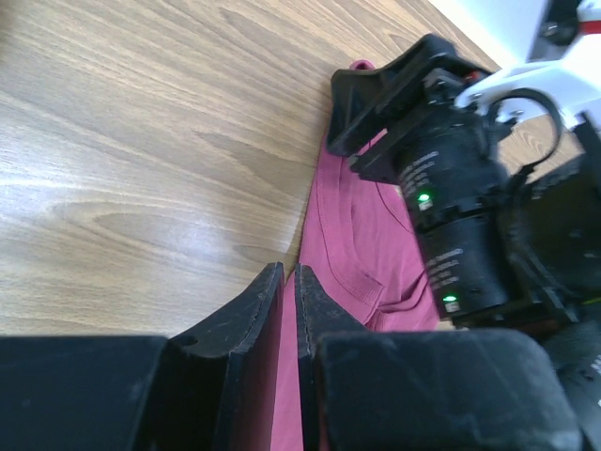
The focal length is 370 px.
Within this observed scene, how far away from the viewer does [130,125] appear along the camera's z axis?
0.24m

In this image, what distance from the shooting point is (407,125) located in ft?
0.69

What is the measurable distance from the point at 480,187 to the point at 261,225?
0.528 ft

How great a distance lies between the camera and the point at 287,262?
305mm

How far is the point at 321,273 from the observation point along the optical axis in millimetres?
322

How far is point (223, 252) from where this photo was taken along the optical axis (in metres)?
0.28

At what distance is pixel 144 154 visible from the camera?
0.24m

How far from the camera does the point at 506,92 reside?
0.18 m

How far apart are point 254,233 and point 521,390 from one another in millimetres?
264

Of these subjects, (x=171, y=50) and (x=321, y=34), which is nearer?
(x=171, y=50)

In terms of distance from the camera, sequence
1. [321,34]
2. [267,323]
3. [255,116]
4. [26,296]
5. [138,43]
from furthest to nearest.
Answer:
1. [321,34]
2. [255,116]
3. [138,43]
4. [26,296]
5. [267,323]

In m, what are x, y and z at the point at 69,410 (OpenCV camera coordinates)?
(-0.019, 0.015, 0.030)

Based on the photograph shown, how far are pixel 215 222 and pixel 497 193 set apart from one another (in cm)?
18.5

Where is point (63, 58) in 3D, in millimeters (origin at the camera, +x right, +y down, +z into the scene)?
(-144, -103, 218)

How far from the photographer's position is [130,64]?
0.779 feet

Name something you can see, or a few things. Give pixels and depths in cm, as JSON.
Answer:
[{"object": "red cloth", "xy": [362, 236], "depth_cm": 34.7}]

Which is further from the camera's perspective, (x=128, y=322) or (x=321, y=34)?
(x=321, y=34)

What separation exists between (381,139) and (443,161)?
0.138ft
